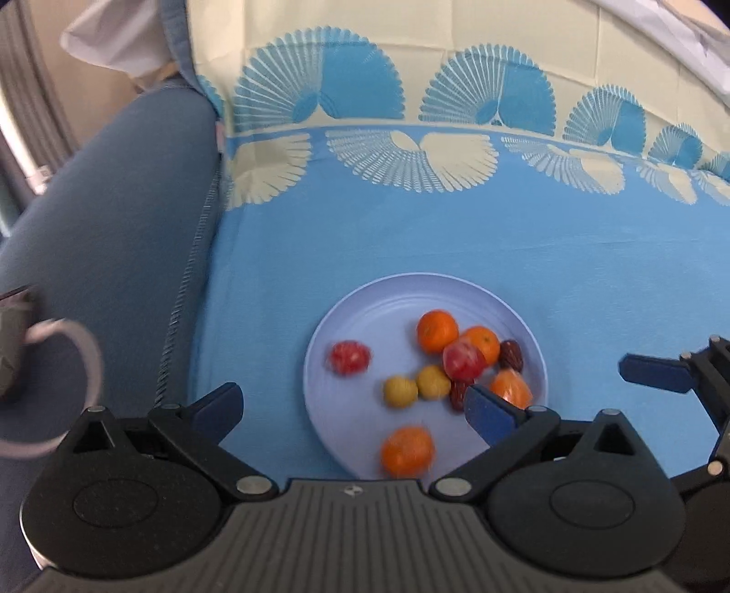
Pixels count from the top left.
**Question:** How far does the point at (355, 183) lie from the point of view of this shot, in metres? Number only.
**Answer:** 0.440

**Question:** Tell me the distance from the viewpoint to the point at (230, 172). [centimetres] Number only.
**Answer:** 44.7

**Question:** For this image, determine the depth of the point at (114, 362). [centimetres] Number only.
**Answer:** 17.8

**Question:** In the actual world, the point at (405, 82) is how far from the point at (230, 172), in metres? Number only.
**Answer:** 0.301

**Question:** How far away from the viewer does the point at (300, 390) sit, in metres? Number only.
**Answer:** 0.266

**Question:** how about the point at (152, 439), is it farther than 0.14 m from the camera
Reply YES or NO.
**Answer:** NO

